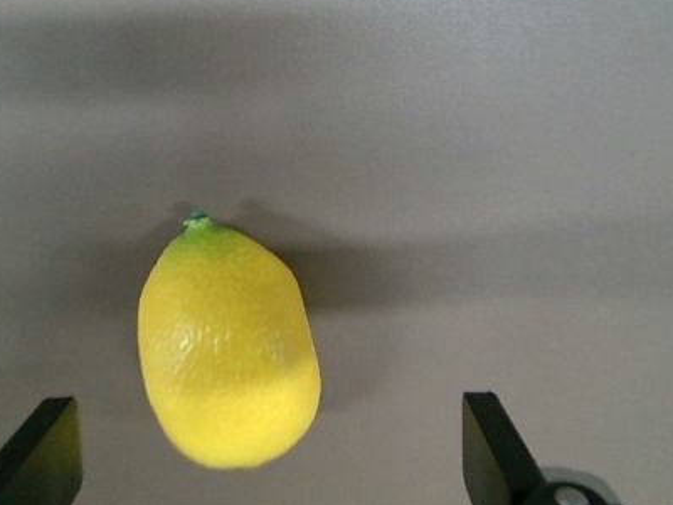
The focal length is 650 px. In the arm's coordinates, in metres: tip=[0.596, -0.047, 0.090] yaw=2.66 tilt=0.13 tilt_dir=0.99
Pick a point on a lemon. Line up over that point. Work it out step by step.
Lemon: pixel (227, 349)
Where the gripper would land: (283, 302)
Gap right in the picture ≈ -0.017 m
Gap up in the picture ≈ -0.009 m
Picture right, in the arm's axes = (cos(yaw), sin(yaw)) = (cos(2.66), sin(2.66)) = (-0.886, 0.463)
Picture up, in the arm's axes = (-sin(yaw), cos(yaw)) = (-0.463, -0.886)
Move = gap right × picture right + gap up × picture up = -0.017 × (-0.886, 0.463) + (-0.009) × (-0.463, -0.886) = (0.019, 0.000) m
Goal = tip + move = (0.596, -0.047) + (0.019, 0.000) = (0.615, -0.047) m
Length of the move = √(0.019² + 0.000²) = 0.019 m
Lined up to begin with (within 0.02 m)? 0.019 < 0.02, so yes
